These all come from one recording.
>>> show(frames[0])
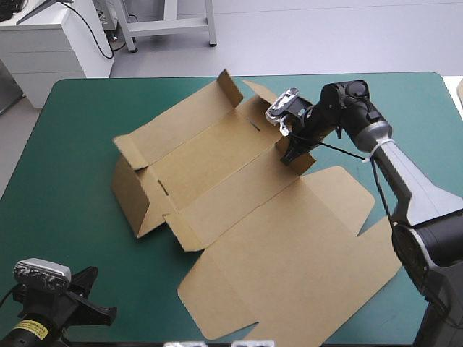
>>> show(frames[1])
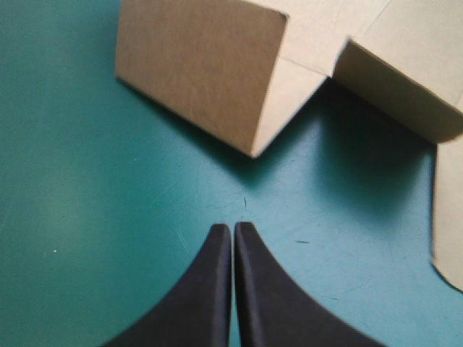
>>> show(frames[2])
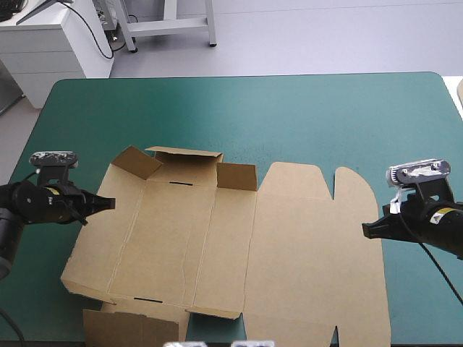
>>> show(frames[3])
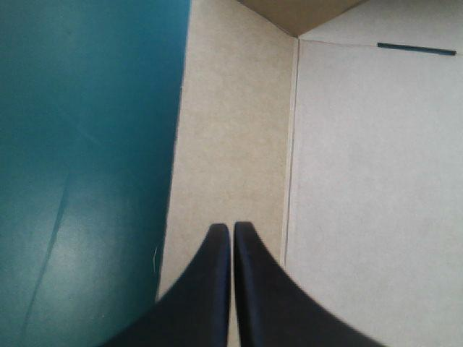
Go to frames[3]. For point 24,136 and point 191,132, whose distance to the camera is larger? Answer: point 24,136
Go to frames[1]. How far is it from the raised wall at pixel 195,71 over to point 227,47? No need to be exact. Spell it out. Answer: four centimetres
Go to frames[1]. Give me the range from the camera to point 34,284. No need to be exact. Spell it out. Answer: twenty-five centimetres
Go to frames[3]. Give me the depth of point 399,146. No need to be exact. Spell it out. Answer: twenty-six centimetres
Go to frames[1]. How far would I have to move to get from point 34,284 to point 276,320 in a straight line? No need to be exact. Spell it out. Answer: twenty-five centimetres
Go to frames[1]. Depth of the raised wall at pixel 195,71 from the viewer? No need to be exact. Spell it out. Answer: twenty-eight centimetres
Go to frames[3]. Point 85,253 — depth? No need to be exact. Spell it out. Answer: twenty-five centimetres
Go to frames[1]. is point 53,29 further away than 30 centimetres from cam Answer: yes
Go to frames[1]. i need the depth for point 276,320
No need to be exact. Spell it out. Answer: seven centimetres
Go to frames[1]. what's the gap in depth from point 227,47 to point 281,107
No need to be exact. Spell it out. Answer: seven centimetres
